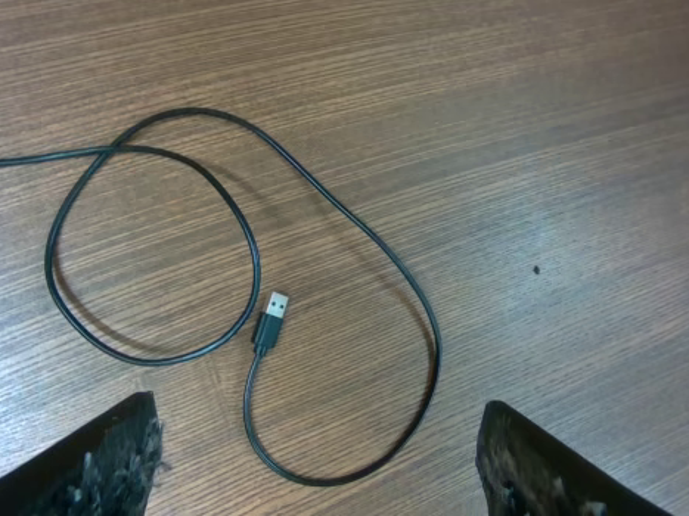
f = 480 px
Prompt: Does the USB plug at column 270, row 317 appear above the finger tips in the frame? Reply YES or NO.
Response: YES

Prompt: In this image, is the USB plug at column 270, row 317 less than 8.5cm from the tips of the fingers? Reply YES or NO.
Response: NO

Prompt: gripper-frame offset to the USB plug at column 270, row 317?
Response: 2.8cm left; 7.2cm down; 14.3cm forward

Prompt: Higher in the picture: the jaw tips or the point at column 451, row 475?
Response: the jaw tips

